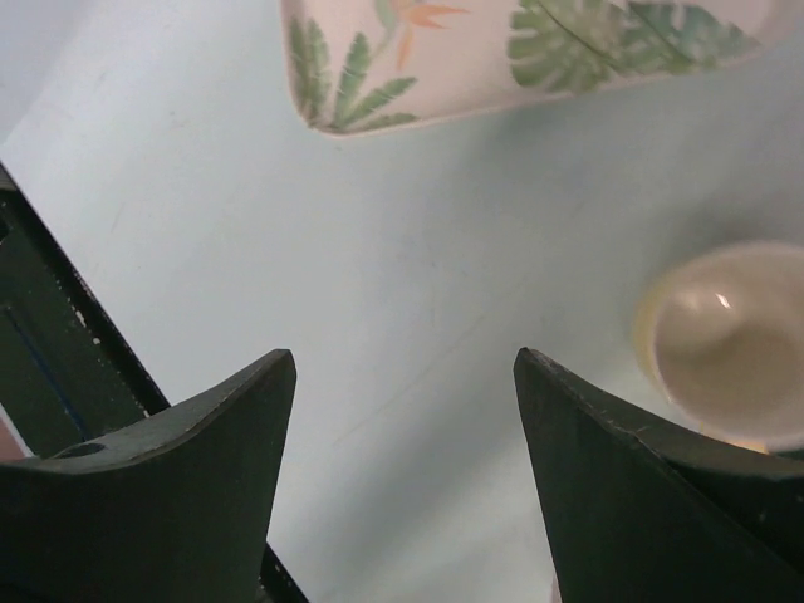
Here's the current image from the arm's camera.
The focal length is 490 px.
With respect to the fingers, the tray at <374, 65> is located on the left.
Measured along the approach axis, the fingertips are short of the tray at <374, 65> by 25.4 cm.
